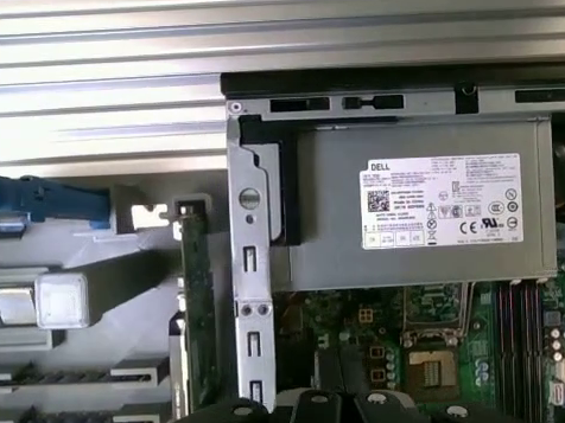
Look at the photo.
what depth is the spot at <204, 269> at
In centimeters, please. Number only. 34.3
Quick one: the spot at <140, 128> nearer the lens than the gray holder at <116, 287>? No
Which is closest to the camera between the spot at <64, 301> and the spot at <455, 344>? spot at <64, 301>
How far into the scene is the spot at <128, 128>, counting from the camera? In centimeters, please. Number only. 38.4
